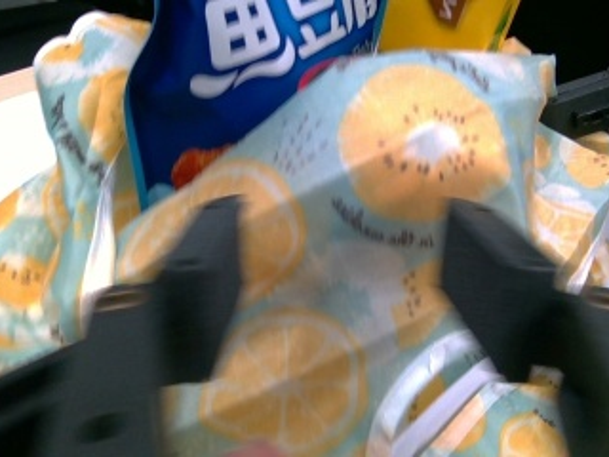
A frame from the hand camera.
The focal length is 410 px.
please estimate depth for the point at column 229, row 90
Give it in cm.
Its depth is about 13.6 centimetres.

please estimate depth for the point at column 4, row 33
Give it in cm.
Its depth is about 93.5 centimetres.

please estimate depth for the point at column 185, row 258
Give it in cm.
Its depth is about 7.6 centimetres.

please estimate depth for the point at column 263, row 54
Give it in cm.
Its depth is about 13.3 centimetres.

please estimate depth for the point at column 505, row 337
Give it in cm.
Its depth is about 7.7 centimetres.

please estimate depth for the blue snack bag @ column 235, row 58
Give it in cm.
Its depth is about 13.0 centimetres.

